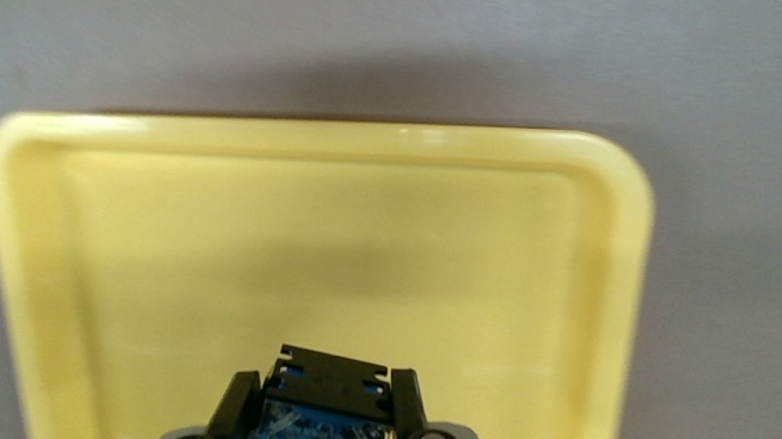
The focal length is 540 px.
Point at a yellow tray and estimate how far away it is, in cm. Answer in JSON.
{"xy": [169, 248], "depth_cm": 31.0}
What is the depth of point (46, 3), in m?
0.284
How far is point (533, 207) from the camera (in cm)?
26.6
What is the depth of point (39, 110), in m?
0.301
